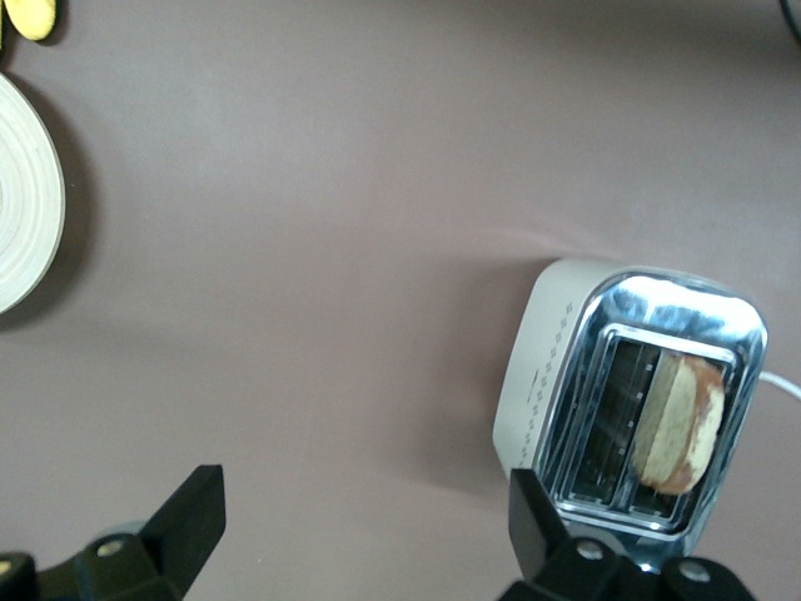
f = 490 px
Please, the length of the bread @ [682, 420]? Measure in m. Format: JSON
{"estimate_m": 0.110}
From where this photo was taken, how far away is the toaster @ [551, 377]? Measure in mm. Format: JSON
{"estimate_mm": 401}
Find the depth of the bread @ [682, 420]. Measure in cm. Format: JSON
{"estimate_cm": 35.8}
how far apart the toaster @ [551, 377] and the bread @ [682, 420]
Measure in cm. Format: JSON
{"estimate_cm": 9.9}
